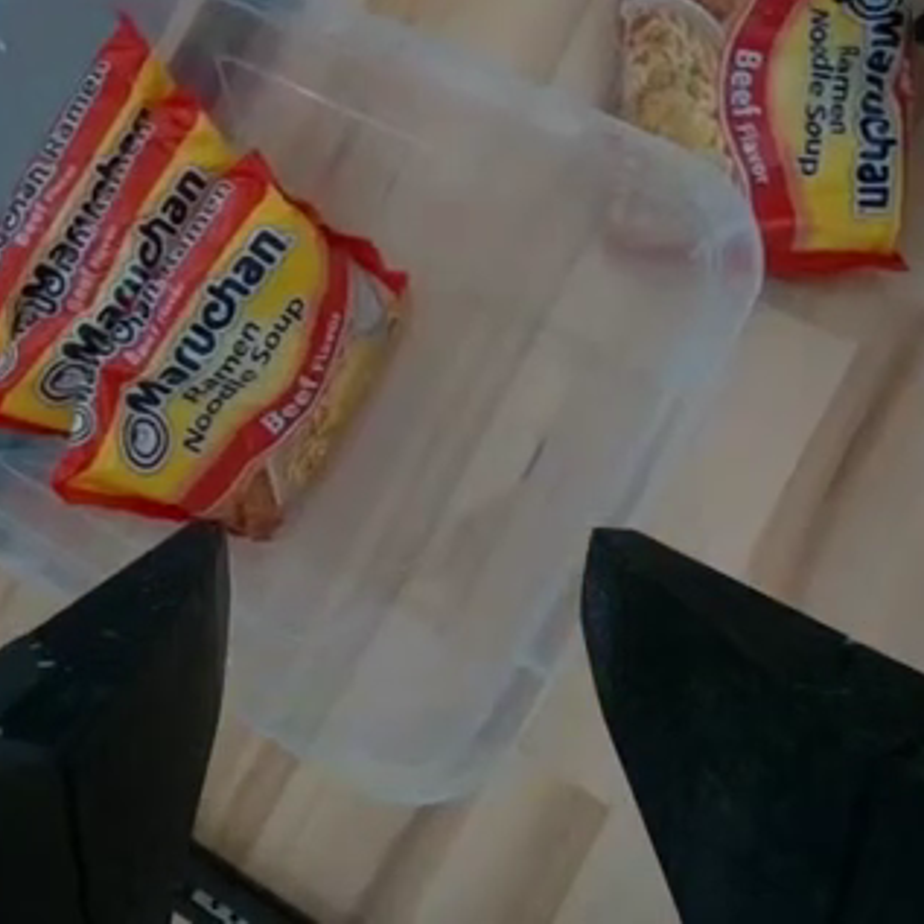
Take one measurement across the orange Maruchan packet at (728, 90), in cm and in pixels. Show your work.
Physical size ≈ 10.8 cm
Endpoints: (622, 90), (910, 90)
Apparent size = 910 − 622 = 288 px
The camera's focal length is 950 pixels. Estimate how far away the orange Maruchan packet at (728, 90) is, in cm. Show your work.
Distance from the camera = focal length × physical size ÷ apparent size = 950 × 10.8 ÷ 288 = 35.6 cm
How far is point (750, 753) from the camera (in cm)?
7.2
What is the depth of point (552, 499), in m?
0.39
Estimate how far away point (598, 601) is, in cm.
10.0
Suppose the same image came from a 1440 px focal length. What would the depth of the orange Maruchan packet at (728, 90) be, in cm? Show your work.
Distance from the camera = focal length × physical size ÷ apparent size = 1440 × 10.8 ÷ 288 = 54.0 cm
